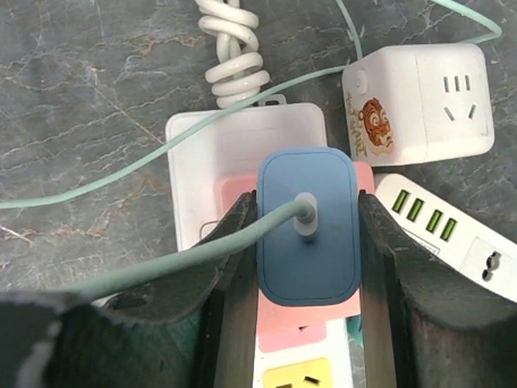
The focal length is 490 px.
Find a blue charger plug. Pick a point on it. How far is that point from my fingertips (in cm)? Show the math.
Where the fingertips would meet: at (311, 206), depth ≈ 14.9 cm
Blue charger plug: at (308, 262), depth ≈ 12.8 cm
Ahead = object depth - fingertip depth = 12.8 - 14.9 = -2.1 cm
Right of the fingertips ≈ 0.0 cm
Down from the fingertips ≈ 1.2 cm
Straight-line distance = √(ahead² + right² + down²) = √((-2.1)² + 0.0² + 1.2²) = 2.4 cm
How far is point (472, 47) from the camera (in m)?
0.246
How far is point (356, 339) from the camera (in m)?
0.252
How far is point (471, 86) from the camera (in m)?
0.242
